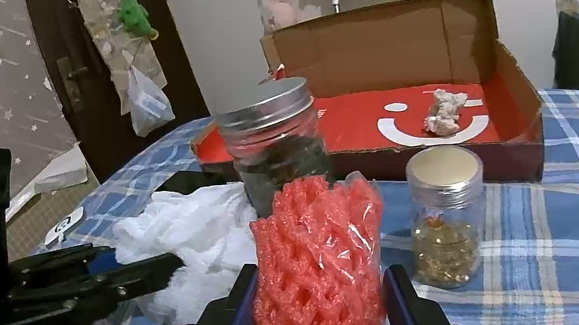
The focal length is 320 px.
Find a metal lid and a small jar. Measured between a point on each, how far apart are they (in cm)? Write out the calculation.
Metal lid: pixel (271, 102), depth ≈ 15.0 cm
Small jar: pixel (444, 176), depth ≈ 14.4 cm
Difference in the image plane ≈ 9.2 cm
Depth difference = 15.0 - 14.4 = 0.6 cm
Total distance = √(difference in the image plane² + depth difference²) = √(9.2² + 0.6²) = 9.2 cm
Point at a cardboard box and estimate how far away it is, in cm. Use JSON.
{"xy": [421, 45], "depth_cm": 41.8}
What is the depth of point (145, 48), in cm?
127.1
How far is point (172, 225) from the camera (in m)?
0.157
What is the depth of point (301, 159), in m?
0.171
